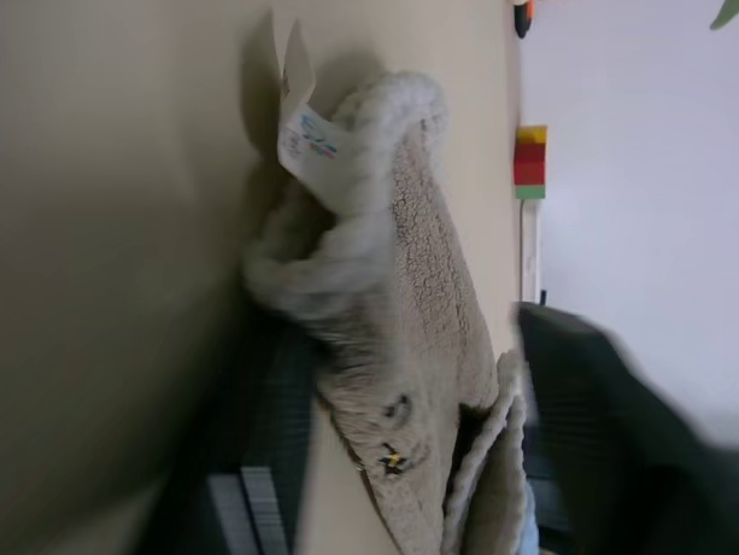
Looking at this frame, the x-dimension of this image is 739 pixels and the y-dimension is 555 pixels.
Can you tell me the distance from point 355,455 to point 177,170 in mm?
74

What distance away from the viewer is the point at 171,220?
6.8 centimetres

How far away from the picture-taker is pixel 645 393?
7.1 cm

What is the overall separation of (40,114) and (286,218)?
0.04 meters

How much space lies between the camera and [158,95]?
0.06 m

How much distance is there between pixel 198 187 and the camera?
7.1 centimetres

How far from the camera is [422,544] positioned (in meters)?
0.14

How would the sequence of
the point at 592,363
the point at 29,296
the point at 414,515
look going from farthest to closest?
the point at 414,515 → the point at 592,363 → the point at 29,296

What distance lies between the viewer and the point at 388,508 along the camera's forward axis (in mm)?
125

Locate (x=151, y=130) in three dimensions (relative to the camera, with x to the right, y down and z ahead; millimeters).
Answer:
(-30, -20, 64)

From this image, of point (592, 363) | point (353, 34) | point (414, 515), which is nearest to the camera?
point (592, 363)

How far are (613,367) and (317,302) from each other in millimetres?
47

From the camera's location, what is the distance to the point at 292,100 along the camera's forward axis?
0.08 meters

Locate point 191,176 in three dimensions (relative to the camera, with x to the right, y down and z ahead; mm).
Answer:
(-26, -15, 70)

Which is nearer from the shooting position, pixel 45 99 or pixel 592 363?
pixel 45 99

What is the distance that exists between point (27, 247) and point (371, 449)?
7.7 cm

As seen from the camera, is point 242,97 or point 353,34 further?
point 353,34

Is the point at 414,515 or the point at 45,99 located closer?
the point at 45,99

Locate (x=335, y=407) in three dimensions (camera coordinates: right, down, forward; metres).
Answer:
(-0.007, 0.025, 0.091)

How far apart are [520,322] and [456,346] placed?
5.6 cm

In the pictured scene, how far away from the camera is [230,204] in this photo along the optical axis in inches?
2.96

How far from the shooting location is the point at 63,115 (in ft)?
0.18

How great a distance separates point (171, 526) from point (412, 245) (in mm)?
77
